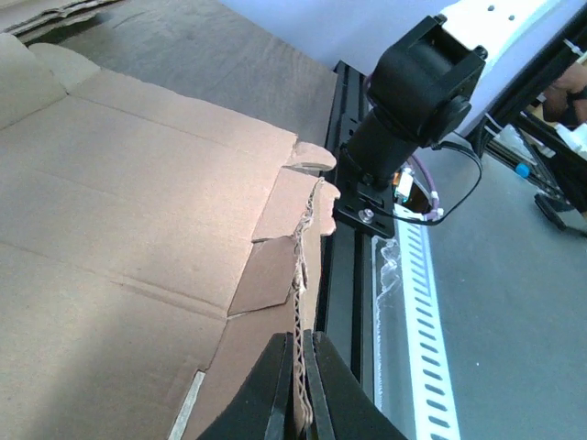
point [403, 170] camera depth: 44.5cm
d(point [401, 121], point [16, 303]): 30.3cm
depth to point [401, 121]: 32.1cm
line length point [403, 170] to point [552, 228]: 34.4cm
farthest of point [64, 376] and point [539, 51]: point [539, 51]
